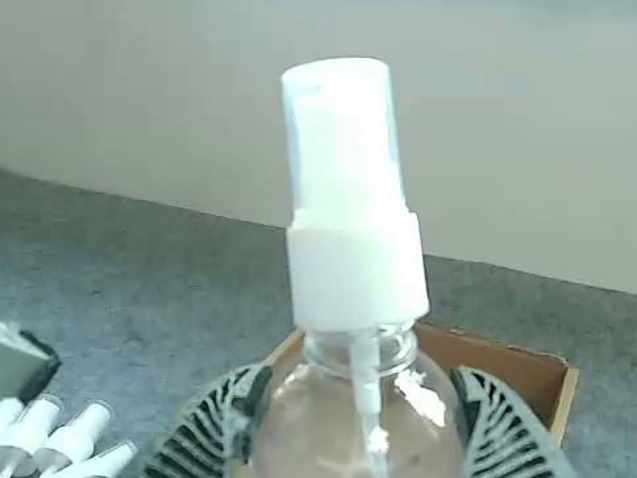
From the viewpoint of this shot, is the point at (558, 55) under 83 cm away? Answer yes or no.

yes

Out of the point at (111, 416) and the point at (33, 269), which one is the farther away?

the point at (33, 269)

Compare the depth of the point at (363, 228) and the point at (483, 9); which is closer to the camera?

the point at (363, 228)

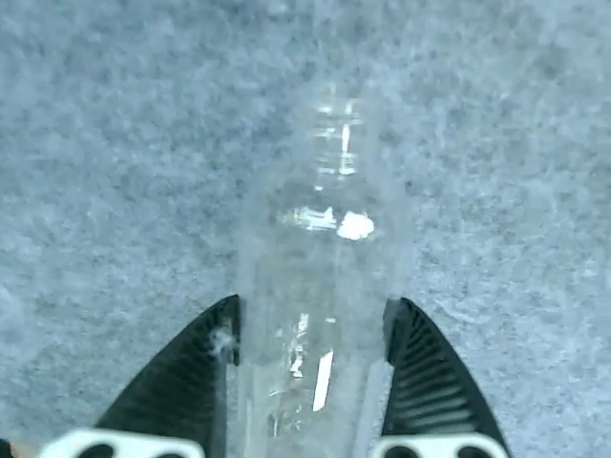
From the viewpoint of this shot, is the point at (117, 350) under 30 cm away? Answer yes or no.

yes

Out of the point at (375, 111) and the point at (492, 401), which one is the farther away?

the point at (492, 401)

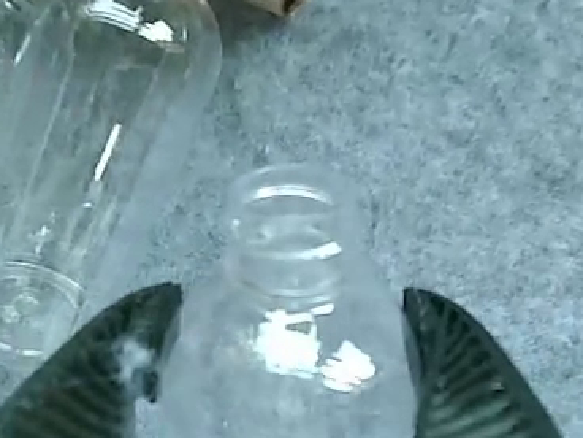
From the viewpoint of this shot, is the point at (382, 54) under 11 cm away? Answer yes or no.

no

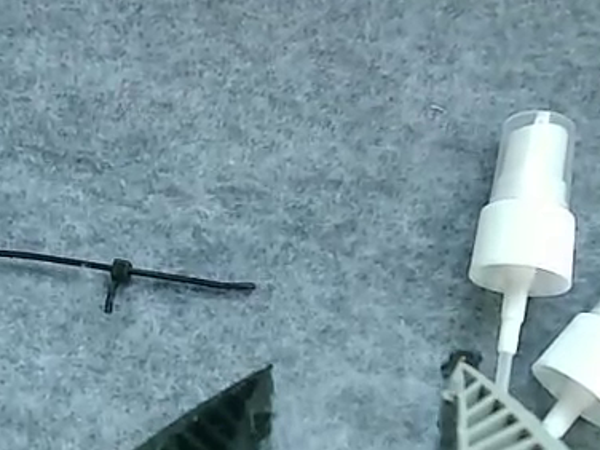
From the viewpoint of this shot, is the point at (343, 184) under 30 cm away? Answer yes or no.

yes

